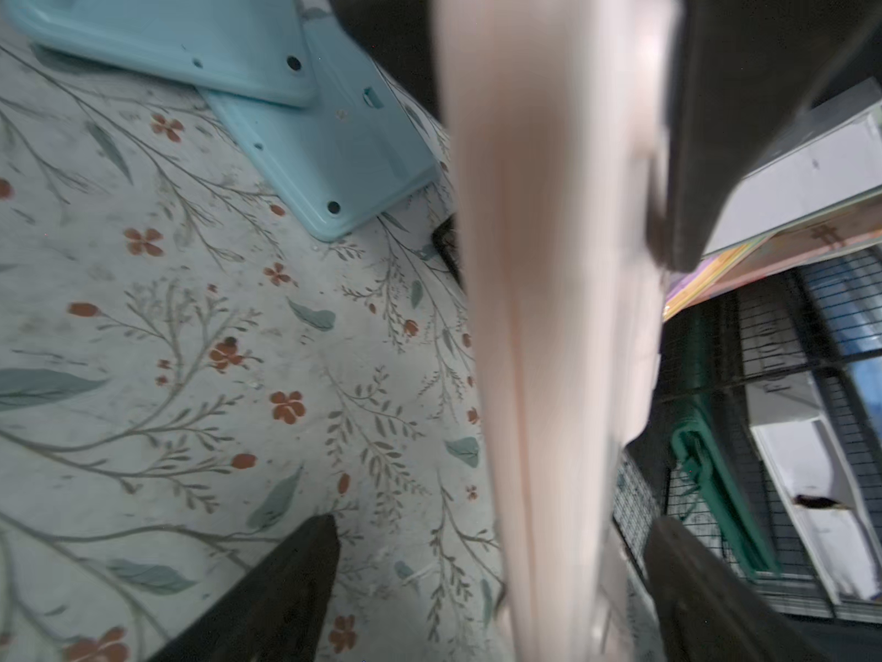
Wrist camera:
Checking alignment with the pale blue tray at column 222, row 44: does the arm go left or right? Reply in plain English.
Left, as far as I can tell.
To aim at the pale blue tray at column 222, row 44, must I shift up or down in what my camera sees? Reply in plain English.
Go up to aim at the pale blue tray at column 222, row 44.
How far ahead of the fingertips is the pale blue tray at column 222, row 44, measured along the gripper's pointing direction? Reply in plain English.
16.9 cm forward.
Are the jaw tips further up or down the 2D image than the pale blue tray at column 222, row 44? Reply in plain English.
In the 2D image, the jaw tips appear further down.
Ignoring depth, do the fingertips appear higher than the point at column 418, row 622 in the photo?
Yes.
